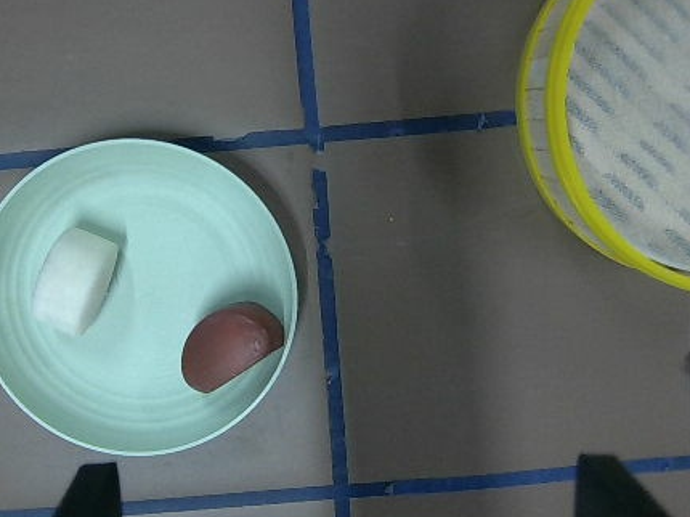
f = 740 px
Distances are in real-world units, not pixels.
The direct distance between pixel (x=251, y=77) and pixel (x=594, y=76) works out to 204 millimetres.
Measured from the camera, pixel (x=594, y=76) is 440 millimetres away.
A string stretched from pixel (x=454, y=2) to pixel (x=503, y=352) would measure 227 millimetres.
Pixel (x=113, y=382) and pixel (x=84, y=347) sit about 30 millimetres from each other.
